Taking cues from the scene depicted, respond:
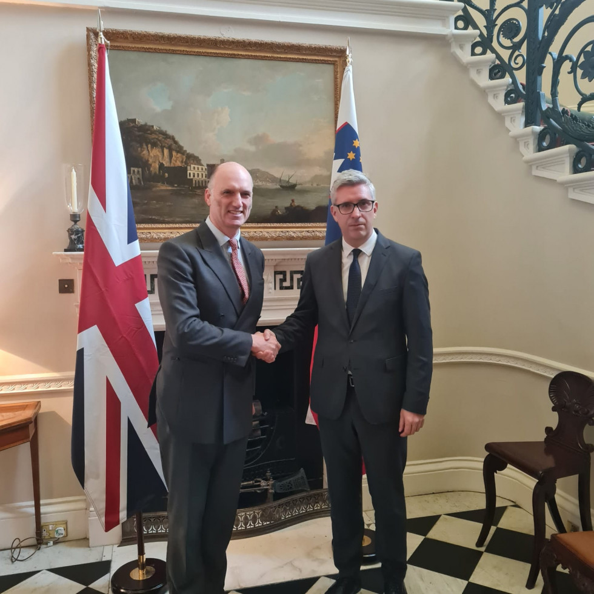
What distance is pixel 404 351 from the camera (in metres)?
2.03

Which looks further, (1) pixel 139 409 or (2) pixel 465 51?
(2) pixel 465 51

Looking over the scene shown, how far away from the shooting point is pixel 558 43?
13.4 feet

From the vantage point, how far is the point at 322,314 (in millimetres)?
2090

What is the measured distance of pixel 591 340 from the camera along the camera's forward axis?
252cm

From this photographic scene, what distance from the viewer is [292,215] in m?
2.95

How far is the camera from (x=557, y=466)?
2.31m

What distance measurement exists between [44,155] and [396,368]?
2.03 metres

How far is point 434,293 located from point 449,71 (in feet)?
4.39

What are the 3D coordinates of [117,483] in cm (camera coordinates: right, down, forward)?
(-84, 87, 242)

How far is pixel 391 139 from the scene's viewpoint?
10.1 feet

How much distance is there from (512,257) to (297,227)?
125cm

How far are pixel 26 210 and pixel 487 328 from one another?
266 centimetres

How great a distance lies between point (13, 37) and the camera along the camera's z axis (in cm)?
253

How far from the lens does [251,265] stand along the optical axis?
203cm

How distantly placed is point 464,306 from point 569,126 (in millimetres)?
1141

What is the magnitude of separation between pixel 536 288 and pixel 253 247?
168 cm

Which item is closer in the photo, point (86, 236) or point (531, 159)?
point (86, 236)

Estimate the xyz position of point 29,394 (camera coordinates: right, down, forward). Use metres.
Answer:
(-1.39, 0.51, 2.70)

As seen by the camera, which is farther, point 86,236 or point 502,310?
point 502,310

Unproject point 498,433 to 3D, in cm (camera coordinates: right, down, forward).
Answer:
(123, 83, 315)
